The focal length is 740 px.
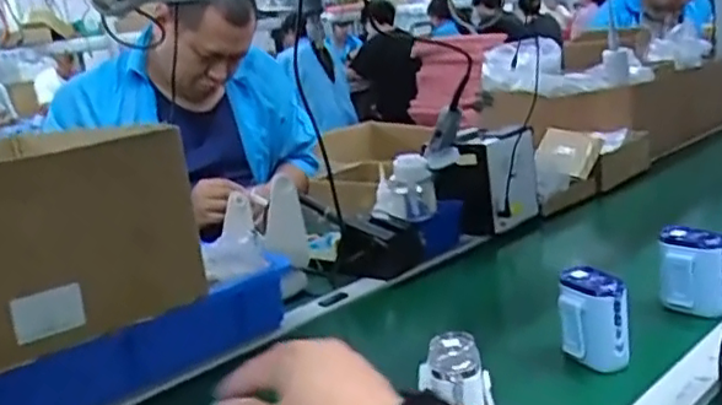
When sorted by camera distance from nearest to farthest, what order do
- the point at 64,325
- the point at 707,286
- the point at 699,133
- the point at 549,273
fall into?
1. the point at 64,325
2. the point at 707,286
3. the point at 549,273
4. the point at 699,133

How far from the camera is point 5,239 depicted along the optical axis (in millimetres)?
648

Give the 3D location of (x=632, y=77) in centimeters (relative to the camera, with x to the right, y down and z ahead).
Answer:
(55.2, -25.3, 149.5)

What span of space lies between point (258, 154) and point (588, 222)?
699mm

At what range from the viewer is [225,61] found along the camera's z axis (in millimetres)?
1389

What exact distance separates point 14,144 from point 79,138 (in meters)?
0.142

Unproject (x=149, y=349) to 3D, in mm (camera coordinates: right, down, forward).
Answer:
(-215, 149, 749)

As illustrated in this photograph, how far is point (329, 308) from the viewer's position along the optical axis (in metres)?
0.930

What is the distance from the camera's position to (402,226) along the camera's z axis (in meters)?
1.019

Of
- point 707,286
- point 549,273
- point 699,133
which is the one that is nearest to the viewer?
point 707,286

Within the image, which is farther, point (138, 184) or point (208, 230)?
point (208, 230)

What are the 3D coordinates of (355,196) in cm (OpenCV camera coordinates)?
(-1.0, -1.0, 132.4)

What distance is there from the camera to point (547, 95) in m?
1.555

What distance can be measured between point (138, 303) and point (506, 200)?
616 millimetres

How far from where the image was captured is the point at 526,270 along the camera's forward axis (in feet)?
3.701

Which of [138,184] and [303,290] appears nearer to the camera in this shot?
[138,184]

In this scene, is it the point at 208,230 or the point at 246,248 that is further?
the point at 208,230

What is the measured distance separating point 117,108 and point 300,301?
0.645 metres

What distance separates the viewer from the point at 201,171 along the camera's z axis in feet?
4.943

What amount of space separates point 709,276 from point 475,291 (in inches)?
13.88

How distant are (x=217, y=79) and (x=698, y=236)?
96.7 centimetres

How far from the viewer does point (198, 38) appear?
1.335 metres

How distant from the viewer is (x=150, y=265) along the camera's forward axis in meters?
0.708
